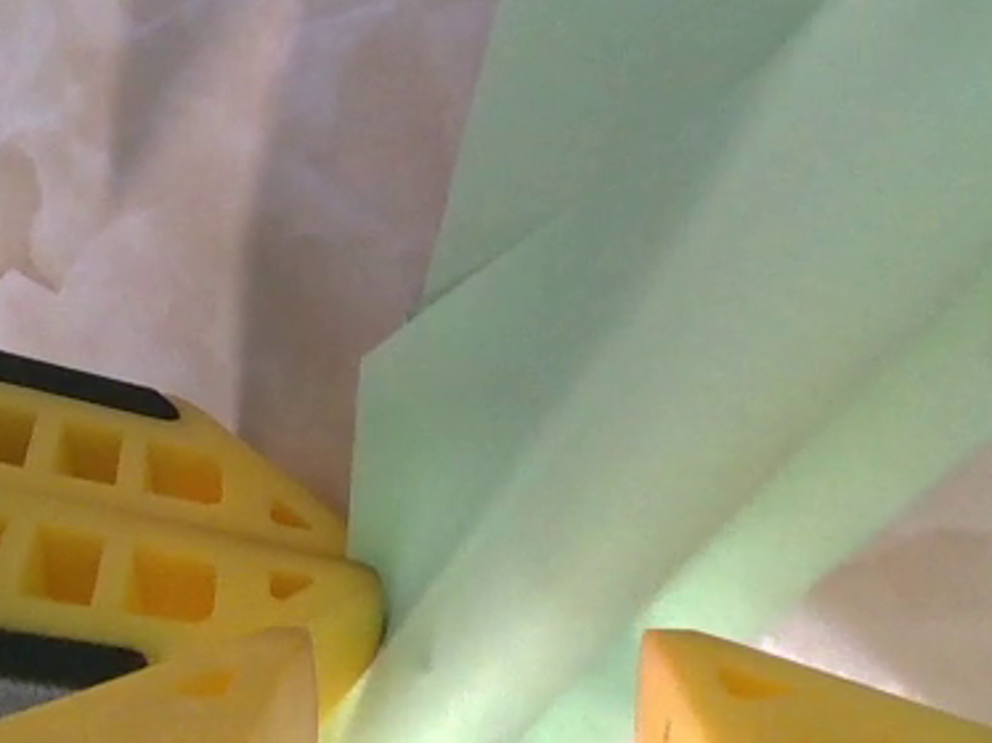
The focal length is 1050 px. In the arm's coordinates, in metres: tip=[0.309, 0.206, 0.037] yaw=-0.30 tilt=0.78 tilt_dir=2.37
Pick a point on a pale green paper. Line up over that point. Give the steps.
Pale green paper: at (611, 383)
Spot straight below the gripper: (612, 604)
Offset right in the image ≈ -0.002 m
Offset up in the image ≈ 0.022 m
Image right, in the arm's axes = (cos(yaw), sin(yaw)) = (cos(-0.30), sin(-0.30)) = (0.955, -0.296)
Image up, in the arm's axes = (-sin(yaw), cos(yaw)) = (0.296, 0.955)
Move = offset right × image right + offset up × image up = -0.002 × (0.955, -0.296) + 0.022 × (0.296, 0.955) = (0.005, 0.022) m
New position = tip + move = (0.309, 0.206) + (0.005, 0.022) = (0.314, 0.228) m
Distance to move = √(0.005² + 0.022²) = 0.023 m
Already lined up (within 0.02 m)? 0.023 ≥ 0.02, so no
